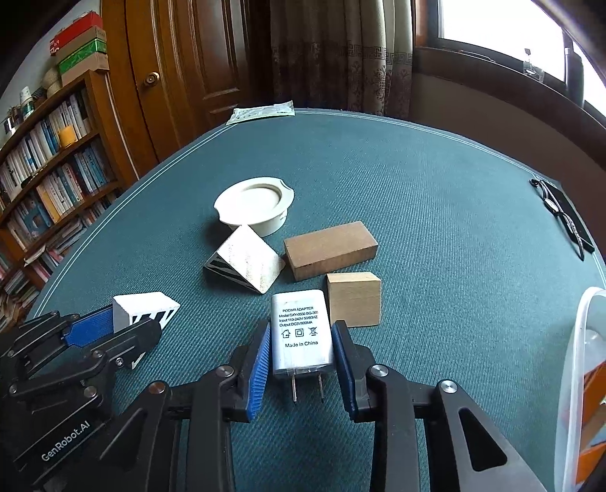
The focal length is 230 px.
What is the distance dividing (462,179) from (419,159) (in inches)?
2.53

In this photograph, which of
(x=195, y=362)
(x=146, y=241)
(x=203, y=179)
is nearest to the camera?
(x=195, y=362)

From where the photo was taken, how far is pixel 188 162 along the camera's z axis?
0.993 feet

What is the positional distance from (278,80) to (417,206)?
3.139 feet

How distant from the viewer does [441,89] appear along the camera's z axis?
495 millimetres

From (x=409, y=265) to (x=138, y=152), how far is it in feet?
3.855

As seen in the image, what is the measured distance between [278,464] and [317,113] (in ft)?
1.704

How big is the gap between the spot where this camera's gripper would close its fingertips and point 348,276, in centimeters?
4.0

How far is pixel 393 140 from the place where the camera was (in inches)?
11.82

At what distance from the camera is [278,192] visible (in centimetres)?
18.7

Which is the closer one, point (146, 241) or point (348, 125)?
point (146, 241)

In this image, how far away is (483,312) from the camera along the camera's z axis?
12.5 centimetres

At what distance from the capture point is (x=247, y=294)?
0.149 meters

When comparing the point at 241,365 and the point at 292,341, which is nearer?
the point at 241,365

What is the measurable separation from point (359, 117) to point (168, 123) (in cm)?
90.3

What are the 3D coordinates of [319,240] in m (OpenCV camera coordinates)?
(0.010, -0.017, 0.156)

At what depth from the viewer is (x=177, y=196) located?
24.0 centimetres

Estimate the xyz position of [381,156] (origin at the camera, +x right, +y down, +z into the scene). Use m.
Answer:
(0.098, -0.141, 0.264)

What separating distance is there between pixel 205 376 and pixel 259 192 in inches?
6.13

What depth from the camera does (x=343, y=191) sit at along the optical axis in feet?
0.707

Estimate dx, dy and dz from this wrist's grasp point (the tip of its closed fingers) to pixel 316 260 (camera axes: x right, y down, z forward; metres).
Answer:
(0.006, -0.040, 0.016)

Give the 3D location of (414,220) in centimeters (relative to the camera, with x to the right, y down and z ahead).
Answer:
(9.6, -4.0, 18.4)

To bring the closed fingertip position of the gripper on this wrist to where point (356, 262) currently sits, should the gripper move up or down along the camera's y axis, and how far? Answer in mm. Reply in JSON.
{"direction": "up", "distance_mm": 39}

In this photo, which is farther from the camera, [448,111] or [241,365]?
[448,111]

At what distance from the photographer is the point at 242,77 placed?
0.805 meters

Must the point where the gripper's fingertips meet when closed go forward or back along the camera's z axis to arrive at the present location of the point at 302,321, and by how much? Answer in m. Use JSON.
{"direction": "back", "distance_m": 0.018}

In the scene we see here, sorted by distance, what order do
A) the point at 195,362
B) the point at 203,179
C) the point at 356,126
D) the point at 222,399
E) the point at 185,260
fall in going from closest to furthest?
the point at 222,399
the point at 195,362
the point at 185,260
the point at 203,179
the point at 356,126
